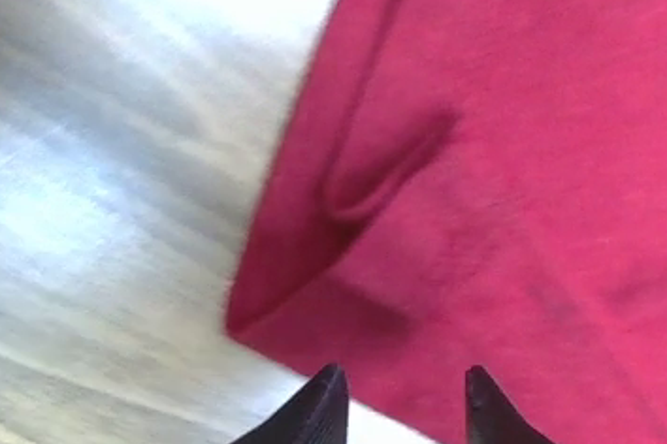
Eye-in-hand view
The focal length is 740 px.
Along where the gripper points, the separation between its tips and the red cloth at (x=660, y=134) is 62 mm.
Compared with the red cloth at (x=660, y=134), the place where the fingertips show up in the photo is lower.
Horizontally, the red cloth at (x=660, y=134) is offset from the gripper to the right.
